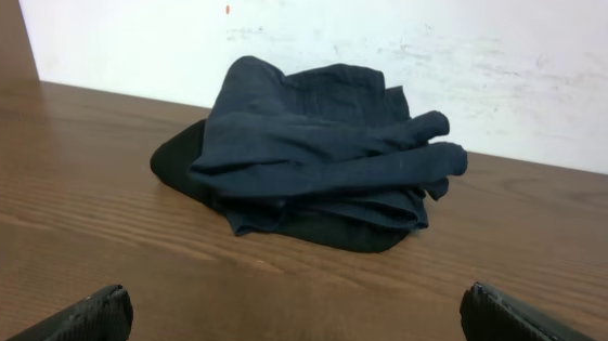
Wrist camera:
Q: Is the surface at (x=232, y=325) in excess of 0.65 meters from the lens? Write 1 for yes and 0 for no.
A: 0
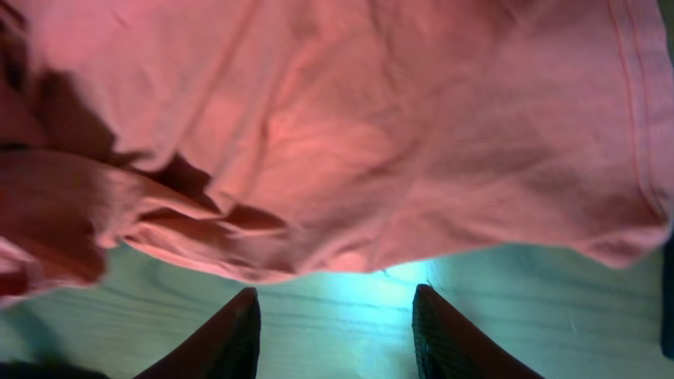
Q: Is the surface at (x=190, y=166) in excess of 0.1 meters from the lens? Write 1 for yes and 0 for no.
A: 1
